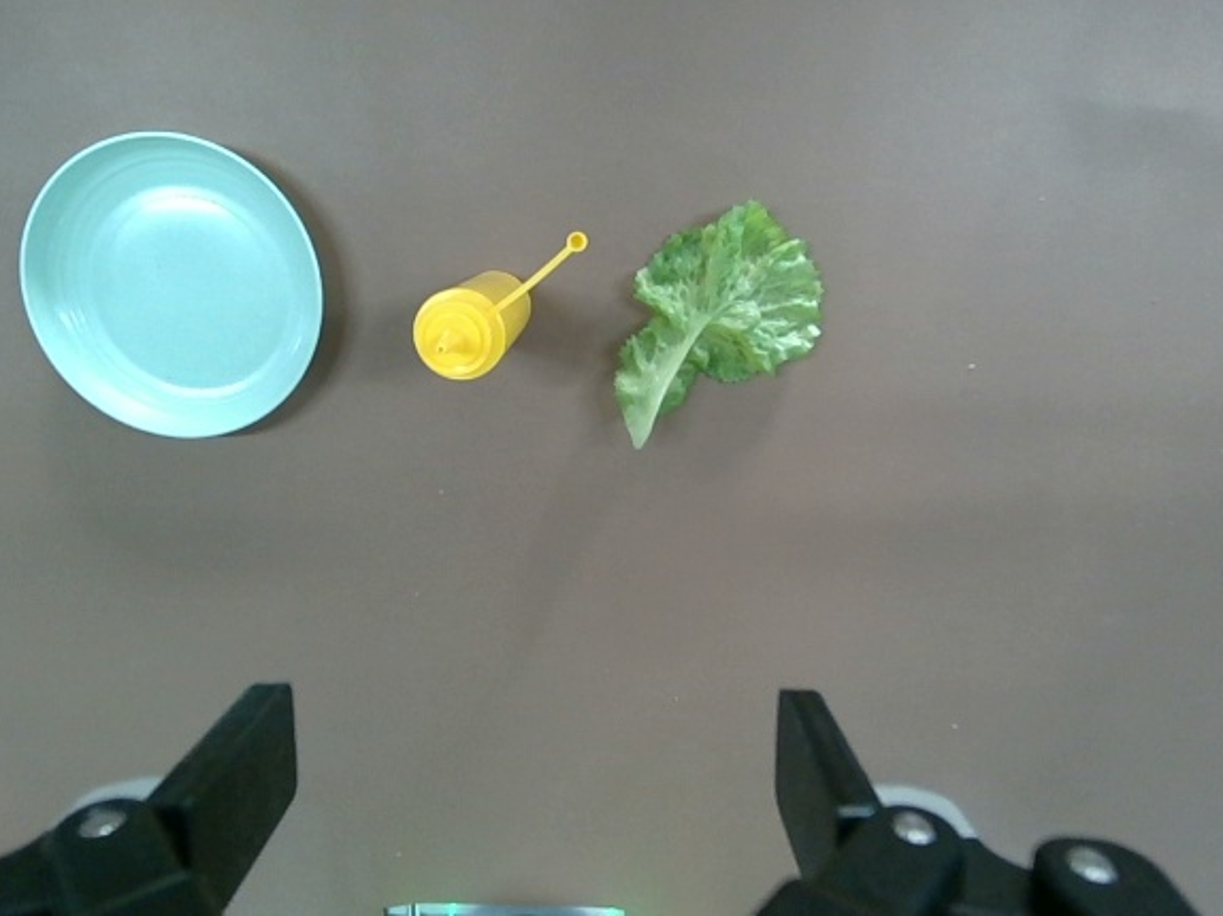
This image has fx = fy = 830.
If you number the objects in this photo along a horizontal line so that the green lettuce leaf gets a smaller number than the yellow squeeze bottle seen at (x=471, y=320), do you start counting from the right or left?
Right
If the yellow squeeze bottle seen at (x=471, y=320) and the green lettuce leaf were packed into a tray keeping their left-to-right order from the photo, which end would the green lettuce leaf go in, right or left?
Right
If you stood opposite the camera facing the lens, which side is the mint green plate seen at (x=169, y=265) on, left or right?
Right
